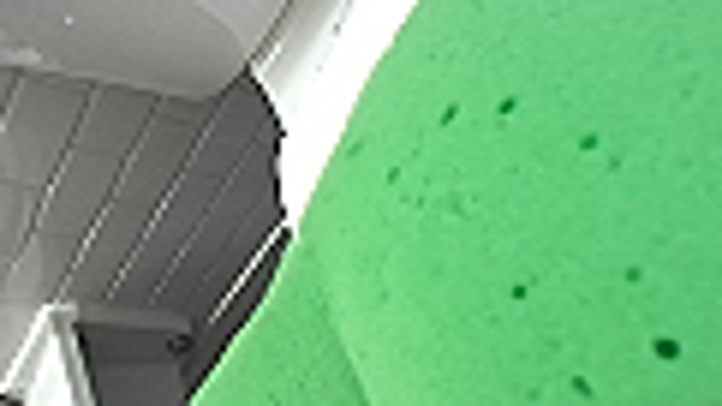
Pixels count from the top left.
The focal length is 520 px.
> Camera distance of the spot at [20, 152] in centimeters? Just the number.
65.0
> Camera distance of the spot at [164, 307] in centimeters? Just the number.
97.5
> Camera distance of the spot at [235, 44] in centimeters? Just the number.
49.1
> Camera distance of the spot at [116, 343] in centimeters? Just the number.
92.7
